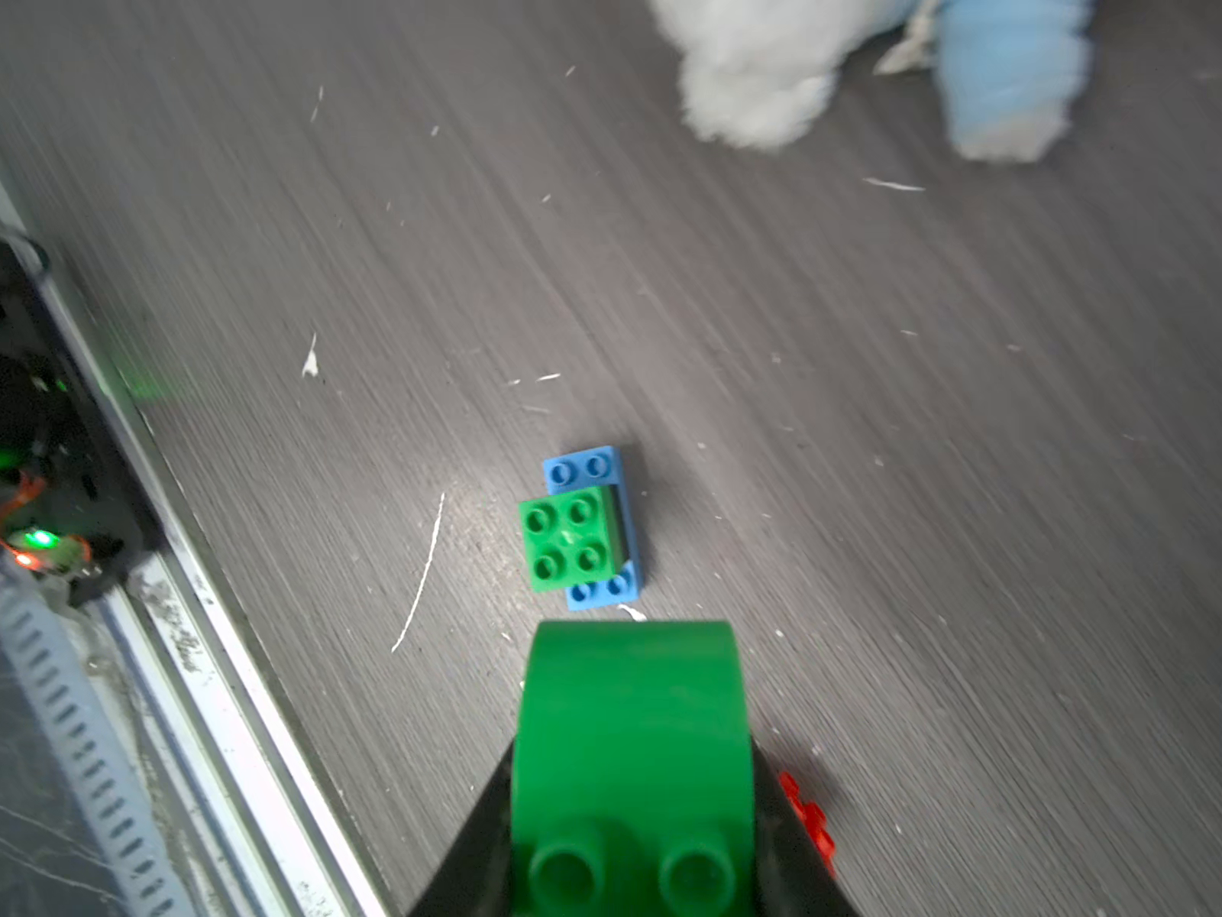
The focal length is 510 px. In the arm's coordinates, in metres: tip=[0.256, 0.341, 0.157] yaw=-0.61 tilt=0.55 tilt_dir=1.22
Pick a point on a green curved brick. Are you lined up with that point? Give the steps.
Green curved brick: pixel (631, 772)
Spot straight below the gripper: (645, 755)
Offset right in the image ≈ 0.002 m
Offset up in the image ≈ 0.011 m (as if seen from straight overhead; perspective puts the point's pixel below the landing spot)
Image right, in the arm's axes = (cos(yaw), sin(yaw)) = (cos(-0.61), sin(-0.61)) = (0.820, -0.573)
Image up, in the arm's axes = (-sin(yaw), cos(yaw)) = (0.573, 0.820)
Move = offset right · image right + offset up · image up = 0.002 · (0.820, -0.573) + 0.011 · (0.573, 0.820) = (0.008, 0.008) m
New position = tip + move = (0.256, 0.341) + (0.008, 0.008) = (0.264, 0.349) m
Distance to move = √(0.008² + 0.008²) = 0.011 m
Lined up (within 0.02 m)? 0.011 < 0.02, so yes
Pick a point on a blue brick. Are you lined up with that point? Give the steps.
Blue brick: pixel (595, 466)
Spot straight below the gripper: (645, 755)
Offset right in the image ≈ -0.043 m
Offset up in the image ≈ 0.058 m
Image right, in the arm's axes = (cos(yaw), sin(yaw)) = (cos(-0.61), sin(-0.61)) = (0.820, -0.573)
Image up, in the arm's axes = (-sin(yaw), cos(yaw)) = (0.573, 0.820)
Move = offset right · image right + offset up · image up = -0.043 · (0.820, -0.573) + 0.058 · (0.573, 0.820) = (-0.002, 0.072) m
New position = tip + move = (0.256, 0.341) + (-0.002, 0.072) = (0.254, 0.413) m
Distance to move = √((-0.002)² + 0.072²) = 0.072 m
Lined up (within 0.02 m)? 0.072 ≥ 0.02, so no
